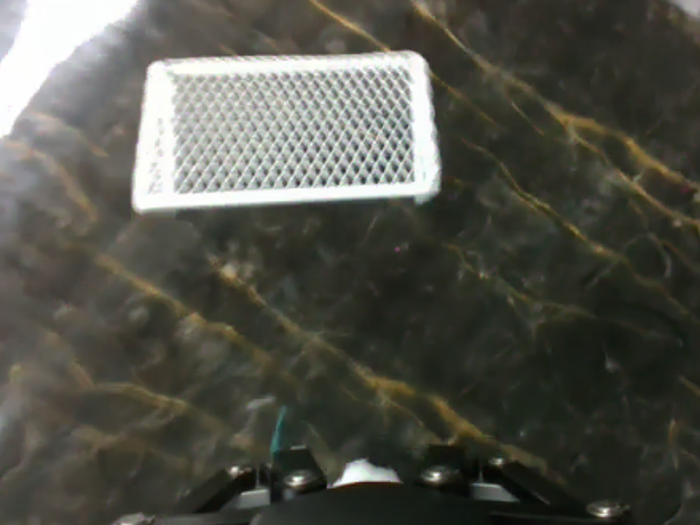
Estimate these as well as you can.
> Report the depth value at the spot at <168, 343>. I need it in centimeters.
32.6 centimeters or so.
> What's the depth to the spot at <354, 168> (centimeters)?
That's 32.2 centimeters.
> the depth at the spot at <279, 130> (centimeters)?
About 32.3 centimeters from the camera.
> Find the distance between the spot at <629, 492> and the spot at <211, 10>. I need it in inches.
Roughly 11.4 inches.
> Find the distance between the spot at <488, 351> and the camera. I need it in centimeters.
It's 32.7 centimeters away.
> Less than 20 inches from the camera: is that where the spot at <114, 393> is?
Yes.
